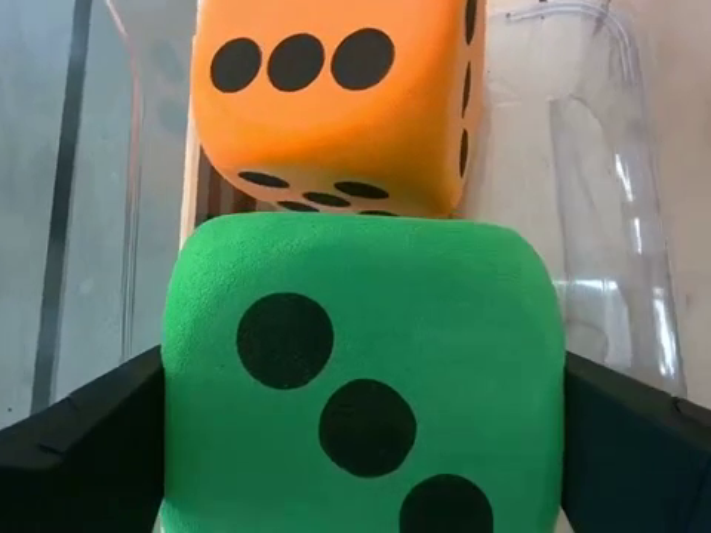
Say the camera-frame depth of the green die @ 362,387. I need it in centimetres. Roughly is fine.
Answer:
~9 centimetres
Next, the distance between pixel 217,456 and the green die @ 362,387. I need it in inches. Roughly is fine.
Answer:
~1 inch
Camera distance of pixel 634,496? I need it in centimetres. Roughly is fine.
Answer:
~8 centimetres
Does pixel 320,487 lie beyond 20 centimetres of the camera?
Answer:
no
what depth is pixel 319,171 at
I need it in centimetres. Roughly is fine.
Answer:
~13 centimetres
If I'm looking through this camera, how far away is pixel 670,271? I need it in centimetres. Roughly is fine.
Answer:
~17 centimetres
